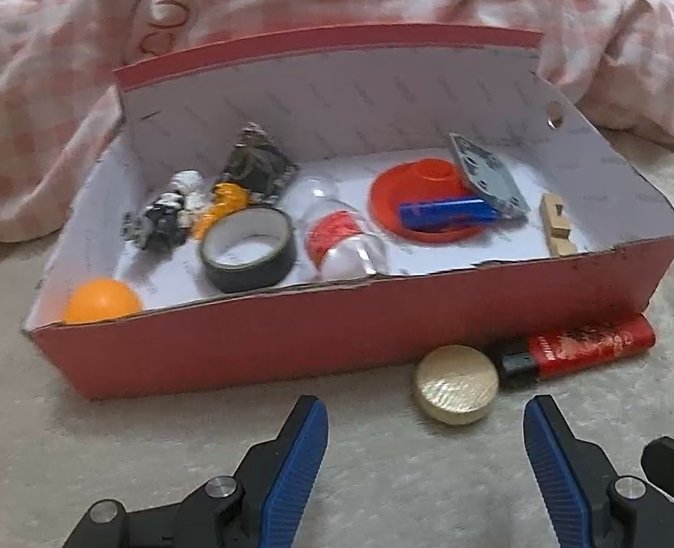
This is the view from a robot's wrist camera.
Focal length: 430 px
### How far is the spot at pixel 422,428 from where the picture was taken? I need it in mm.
approximately 146 mm

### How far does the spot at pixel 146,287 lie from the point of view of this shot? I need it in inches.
approximately 8.1 in

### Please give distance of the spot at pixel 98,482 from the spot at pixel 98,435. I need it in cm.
approximately 2.1 cm

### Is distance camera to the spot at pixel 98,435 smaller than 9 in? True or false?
true

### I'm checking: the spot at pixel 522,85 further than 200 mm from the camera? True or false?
true

